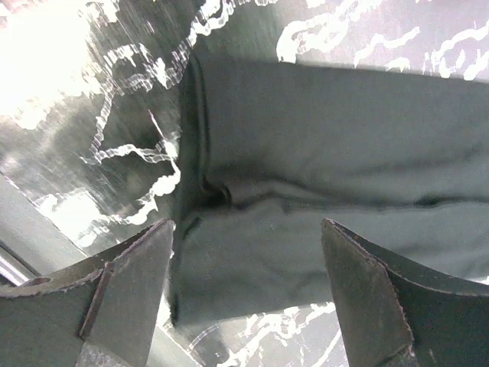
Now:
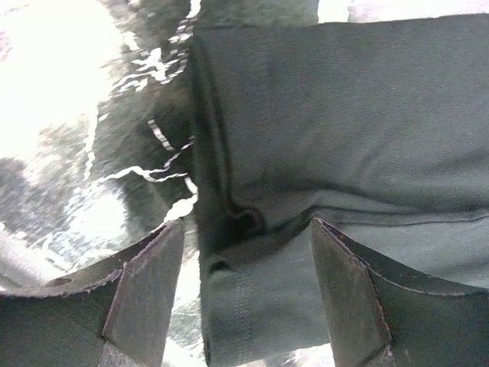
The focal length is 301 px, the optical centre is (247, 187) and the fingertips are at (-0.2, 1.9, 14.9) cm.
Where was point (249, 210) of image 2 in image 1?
[221, 190]
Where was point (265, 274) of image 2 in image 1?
[229, 245]
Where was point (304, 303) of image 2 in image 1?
[255, 274]
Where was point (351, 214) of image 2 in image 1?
[296, 200]
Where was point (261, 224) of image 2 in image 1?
[229, 202]
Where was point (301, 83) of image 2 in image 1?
[262, 101]
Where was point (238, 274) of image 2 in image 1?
[206, 243]
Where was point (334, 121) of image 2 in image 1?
[284, 130]
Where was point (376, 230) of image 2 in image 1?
[313, 214]
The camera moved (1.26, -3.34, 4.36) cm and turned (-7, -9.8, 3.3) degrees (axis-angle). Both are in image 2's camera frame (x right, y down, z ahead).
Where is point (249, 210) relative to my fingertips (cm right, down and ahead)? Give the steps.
Match in image 1: (221, 190)
Lens distortion: small
With the camera's turn undone = (221, 190) rotated by (7, 9.8, -3.3) degrees = (272, 153)
Shift in y = 153 - 210 = -57 px
Pixels from centre = 153 - 187 = -34 px
Depth = (focal length * move down - pixels from centre * move ahead) / shift = (301 * (-3.34) - (-34) * 4.36) / (-57) = (-1005.34 - (-148.24)) / (-57) = -857.1 / (-57) = 15.0 cm
Right of the camera = (x - centre x) * depth / focal length = (249 - 247) * 15.0 / 301 = 0.1 cm
Down from the camera = (y - centre y) * depth / focal length = (210 - 187) * 15.0 / 301 = 1.1 cm
Offset = (right, down, depth) - fingertips = (0.1, 1.1, 15.0) - (-0.2, 1.9, 14.9) = (0.3, -0.8, 0.1) cm
Is that point where the fingertips would close? maybe
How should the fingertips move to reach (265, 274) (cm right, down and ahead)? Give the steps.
Match in image 1: (229, 245)
Lens distortion: small
With the camera's turn undone = (229, 245) rotated by (7, 9.8, -3.3) degrees = (283, 207)
Shift in y = 207 - 274 = -67 px
Pixels from centre = 207 - 187 = 20 px
Depth = (focal length * move down - pixels from centre * move ahead) / shift = (301 * (-3.34) - 20 * 4.36) / (-67) = (-1005.34 - 87.2) / (-67) = -1092.54 / (-67) = 16.3 cm
Right of the camera = (x - centre x) * depth / focal length = (265 - 247) * 16.3 / 301 = 1.0 cm
Down from the camera = (y - centre y) * depth / focal length = (274 - 187) * 16.3 / 301 = 4.7 cm
Offset = (right, down, depth) - fingertips = (1.0, 4.7, 16.3) - (-0.2, 1.9, 14.9) = (1.2, 2.8, 1.4) cm
Is that point where the fingertips would close? no
